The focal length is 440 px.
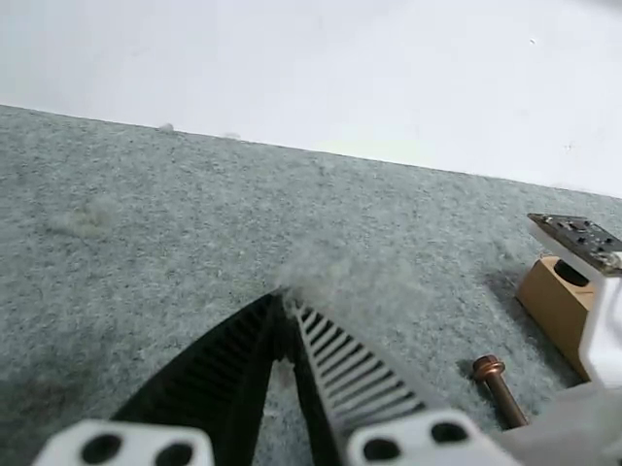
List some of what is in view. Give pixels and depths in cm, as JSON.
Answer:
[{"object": "white wall", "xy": [293, 58], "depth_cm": 39.7}]

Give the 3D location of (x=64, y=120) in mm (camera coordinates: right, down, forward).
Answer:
(-217, -98, 387)

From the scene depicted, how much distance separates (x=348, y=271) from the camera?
12.50 inches

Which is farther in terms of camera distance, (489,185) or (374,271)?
(489,185)

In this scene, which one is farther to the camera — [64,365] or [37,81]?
[37,81]

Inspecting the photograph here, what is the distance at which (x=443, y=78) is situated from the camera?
1.411ft

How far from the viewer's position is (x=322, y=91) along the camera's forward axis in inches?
16.53

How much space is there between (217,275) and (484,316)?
190 millimetres

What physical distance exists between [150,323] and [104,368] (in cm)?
3.4

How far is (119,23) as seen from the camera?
0.36 metres

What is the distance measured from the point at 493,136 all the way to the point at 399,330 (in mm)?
294

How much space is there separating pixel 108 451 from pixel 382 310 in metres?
0.24

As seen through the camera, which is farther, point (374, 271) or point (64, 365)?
point (374, 271)

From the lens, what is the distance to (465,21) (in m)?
0.40

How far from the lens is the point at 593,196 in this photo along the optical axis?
530 millimetres

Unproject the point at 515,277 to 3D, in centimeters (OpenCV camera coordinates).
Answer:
(16.8, 3.7, 36.1)

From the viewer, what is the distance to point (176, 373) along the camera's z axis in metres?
0.09

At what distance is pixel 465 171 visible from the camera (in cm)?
50.2
